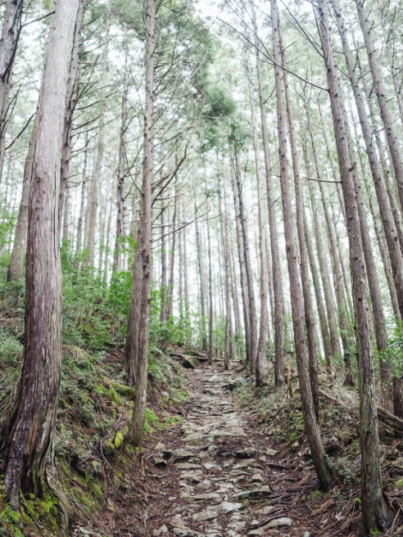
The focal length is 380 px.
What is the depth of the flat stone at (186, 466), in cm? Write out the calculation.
Edge pixels: (176, 468), (199, 464)
Real size ≈ 33.6 cm
Apparent size = sqrt((199 - 176)^2 + (468 - 464)^2) = 23 px
Distance = focal length * real size / apparent size = 380 * 33.6 / 23 = 555.1 cm
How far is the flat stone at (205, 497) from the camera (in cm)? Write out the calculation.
Edge pixels: (188, 498), (221, 499)
Real size ≈ 40.7 cm
Apparent size = sqrt((221 - 188)^2 + (499 - 498)^2) = 33 px
Distance = focal length * real size / apparent size = 380 * 40.7 / 33 = 468.7 cm
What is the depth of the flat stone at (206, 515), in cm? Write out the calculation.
Edge pixels: (191, 517), (218, 513)
Real size ≈ 30.3 cm
Apparent size = sqrt((218 - 191)^2 + (517 - 513)^2) = 27 px
Distance = focal length * real size / apparent size = 380 * 30.3 / 27 = 426.4 cm
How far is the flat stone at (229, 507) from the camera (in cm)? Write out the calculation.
Edge pixels: (220, 504), (241, 507)
Real size ≈ 25.5 cm
Apparent size = sqrt((241 - 220)^2 + (507 - 504)^2) = 21 px
Distance = focal length * real size / apparent size = 380 * 25.5 / 21 = 461.4 cm
